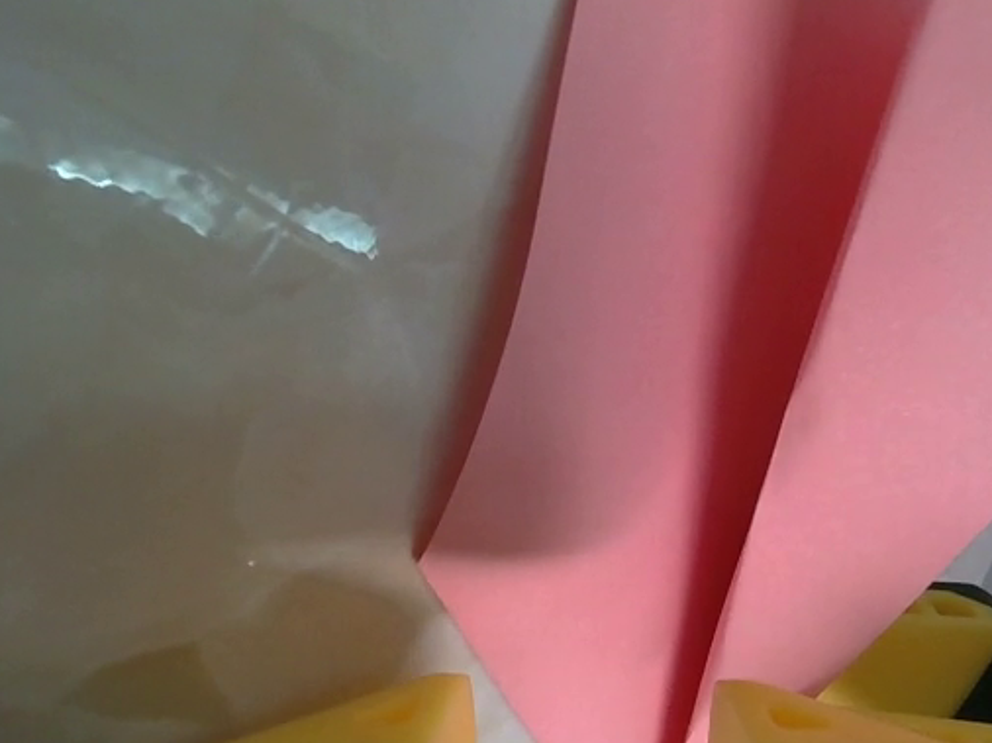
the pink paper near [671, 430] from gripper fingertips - 41 millimetres
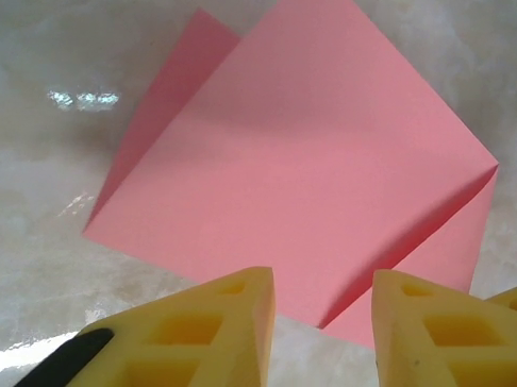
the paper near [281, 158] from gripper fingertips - 81 millimetres
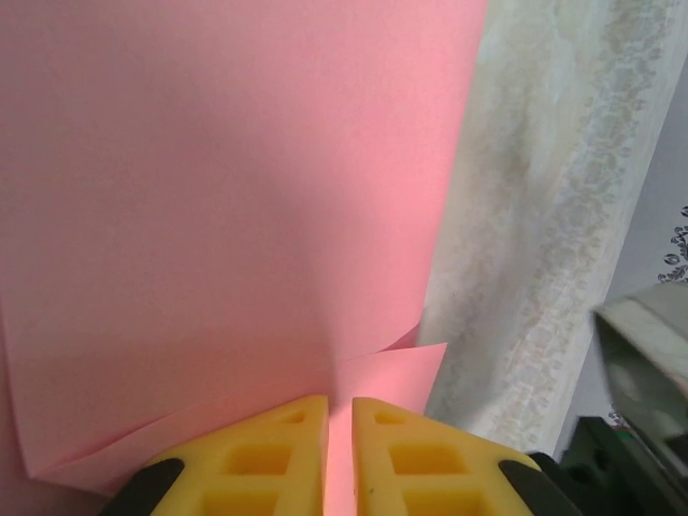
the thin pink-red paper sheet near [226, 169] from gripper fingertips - 60 millimetres
